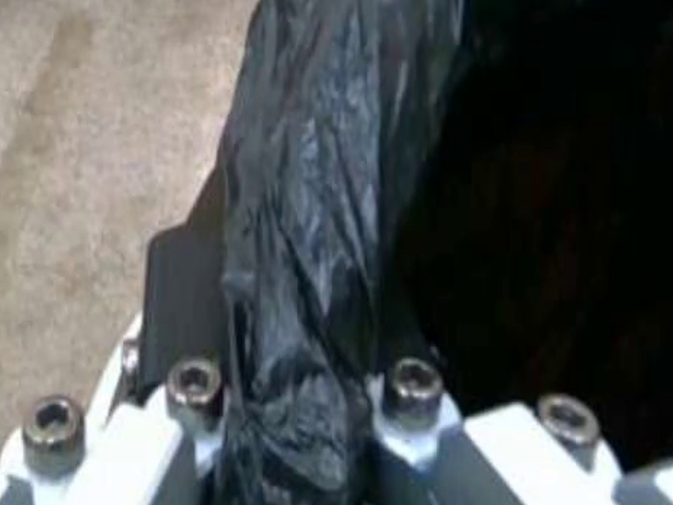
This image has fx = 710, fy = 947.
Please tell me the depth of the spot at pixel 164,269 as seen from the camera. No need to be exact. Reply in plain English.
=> The depth is 0.11 meters.
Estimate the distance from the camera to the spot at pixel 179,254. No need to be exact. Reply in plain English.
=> It's 0.12 meters away.
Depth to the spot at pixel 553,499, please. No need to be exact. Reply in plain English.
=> Approximately 0.08 meters.
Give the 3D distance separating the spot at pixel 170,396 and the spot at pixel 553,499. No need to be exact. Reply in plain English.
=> About 0.05 meters.
